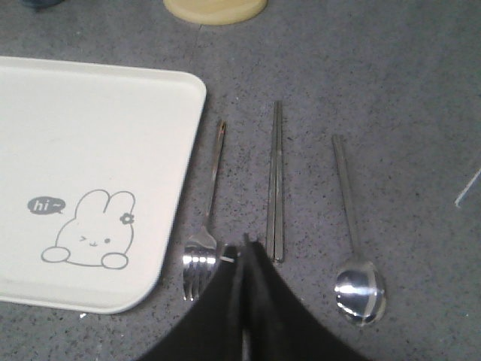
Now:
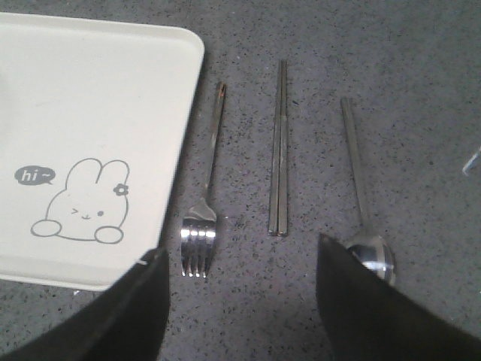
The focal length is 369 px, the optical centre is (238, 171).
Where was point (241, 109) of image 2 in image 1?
[240, 144]
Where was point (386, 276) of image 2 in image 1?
[377, 300]
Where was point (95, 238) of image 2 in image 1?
[101, 264]
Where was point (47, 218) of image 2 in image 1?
[57, 245]
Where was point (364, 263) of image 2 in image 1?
[357, 288]
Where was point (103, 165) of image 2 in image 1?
[110, 195]
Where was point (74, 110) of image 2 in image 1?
[85, 145]
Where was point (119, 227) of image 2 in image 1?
[125, 253]
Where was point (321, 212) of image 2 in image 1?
[315, 239]
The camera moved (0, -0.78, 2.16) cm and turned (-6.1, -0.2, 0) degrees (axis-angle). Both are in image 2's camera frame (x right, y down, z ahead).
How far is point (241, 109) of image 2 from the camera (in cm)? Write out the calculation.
Same point in image 1: (240, 144)
Lens distortion: small
Corrected for the turn = (240, 144) rotated by (6.1, 0.2, 0) degrees = (241, 104)
Disparity in y = 104 - 109 = -5 px, too small to triangulate
Estimated depth ~ 33.7 cm
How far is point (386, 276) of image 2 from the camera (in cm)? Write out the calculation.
Same point in image 1: (377, 300)
Lens distortion: small
Corrected for the turn = (377, 300) rotated by (6.1, 0.2, 0) degrees = (374, 257)
Disparity in y = 257 - 276 = -19 px
Pixels from centre = 257 - 171 = 86 px
Depth = (focal length * move down - pixels from centre * move ahead) / disparity = (369 * (-0.78) - 86 * 2.16) / (-19) = (-287.82 - 185.76) / (-19) = -473.58 / (-19) = 24.9 cm
